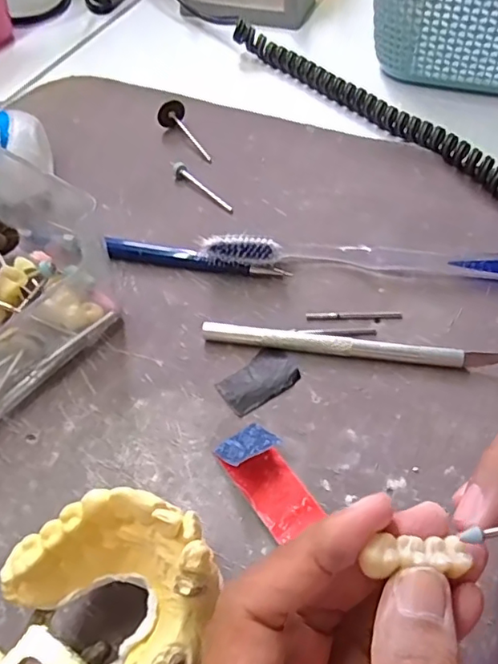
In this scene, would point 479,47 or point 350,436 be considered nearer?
point 350,436

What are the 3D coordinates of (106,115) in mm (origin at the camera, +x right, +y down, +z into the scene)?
(-87, -135, 381)

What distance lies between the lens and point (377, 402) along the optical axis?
0.738 feet

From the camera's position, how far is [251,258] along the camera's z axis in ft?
0.883

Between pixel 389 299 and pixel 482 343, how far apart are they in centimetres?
4.9

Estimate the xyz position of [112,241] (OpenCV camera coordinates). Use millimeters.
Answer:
(-64, -42, 287)

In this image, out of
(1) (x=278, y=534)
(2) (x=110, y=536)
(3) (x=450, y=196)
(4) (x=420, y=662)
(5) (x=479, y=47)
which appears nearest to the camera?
(4) (x=420, y=662)

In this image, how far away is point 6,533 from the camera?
20.8cm

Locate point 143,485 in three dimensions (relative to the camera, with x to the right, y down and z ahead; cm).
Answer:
(-3.9, 6.0, 21.4)

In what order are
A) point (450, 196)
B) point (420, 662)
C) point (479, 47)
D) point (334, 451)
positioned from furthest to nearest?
point (479, 47), point (450, 196), point (334, 451), point (420, 662)

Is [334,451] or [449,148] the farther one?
[449,148]

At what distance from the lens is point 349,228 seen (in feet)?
0.962

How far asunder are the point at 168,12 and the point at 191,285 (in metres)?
0.304

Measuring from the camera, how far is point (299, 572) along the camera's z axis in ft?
0.416

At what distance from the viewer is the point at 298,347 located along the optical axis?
242mm

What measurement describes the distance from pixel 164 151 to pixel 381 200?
0.444ft

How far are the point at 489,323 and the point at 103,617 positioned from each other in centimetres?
19.9

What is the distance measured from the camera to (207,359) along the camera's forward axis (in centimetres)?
24.9

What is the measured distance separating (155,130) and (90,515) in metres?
0.271

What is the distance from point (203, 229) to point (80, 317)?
84mm

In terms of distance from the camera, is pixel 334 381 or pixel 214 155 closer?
pixel 334 381

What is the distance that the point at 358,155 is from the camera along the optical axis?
0.332 meters

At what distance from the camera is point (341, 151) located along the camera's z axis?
1.101 feet
